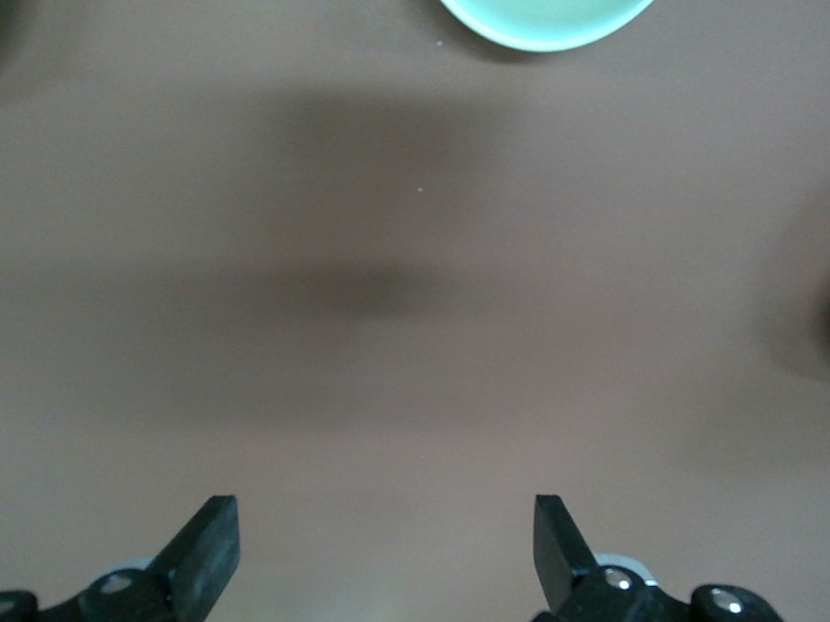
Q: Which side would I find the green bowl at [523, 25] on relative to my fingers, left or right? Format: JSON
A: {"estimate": "right"}
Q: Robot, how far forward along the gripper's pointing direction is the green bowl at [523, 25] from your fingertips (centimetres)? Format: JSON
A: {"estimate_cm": 9.6}
